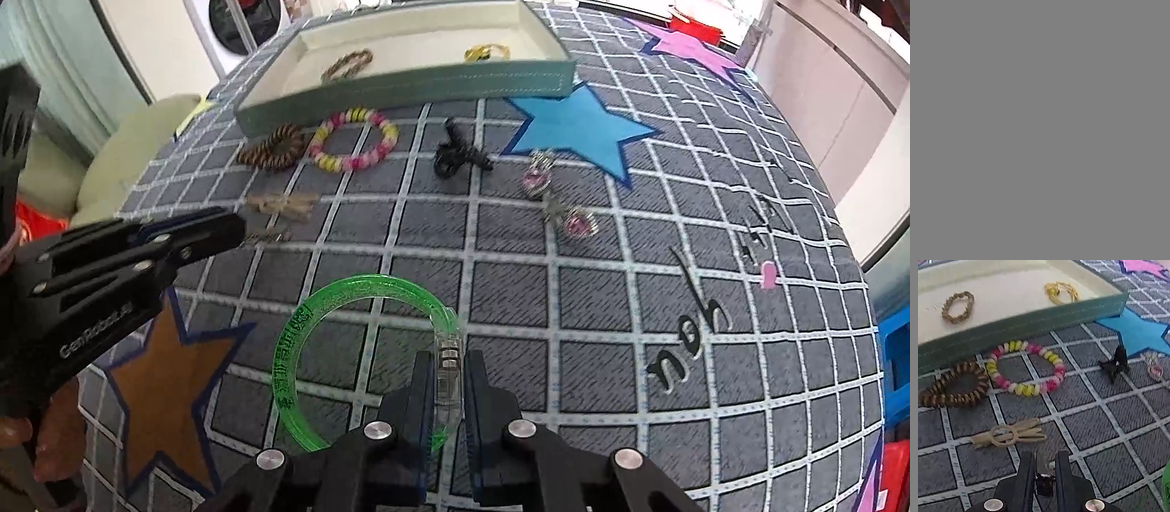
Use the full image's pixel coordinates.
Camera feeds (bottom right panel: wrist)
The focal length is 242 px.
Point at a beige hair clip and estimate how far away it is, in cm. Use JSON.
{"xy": [1008, 435], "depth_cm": 17.7}
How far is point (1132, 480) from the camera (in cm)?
16.5
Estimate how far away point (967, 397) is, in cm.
18.6
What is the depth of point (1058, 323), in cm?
26.1
